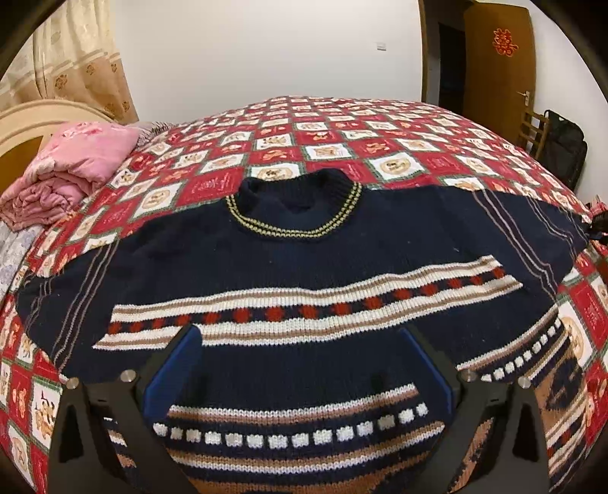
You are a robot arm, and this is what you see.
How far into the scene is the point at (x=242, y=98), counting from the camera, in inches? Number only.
57.0
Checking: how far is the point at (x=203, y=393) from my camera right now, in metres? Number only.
0.118
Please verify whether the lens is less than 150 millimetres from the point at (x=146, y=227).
No.
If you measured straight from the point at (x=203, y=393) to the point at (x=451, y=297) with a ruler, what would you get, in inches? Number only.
7.5
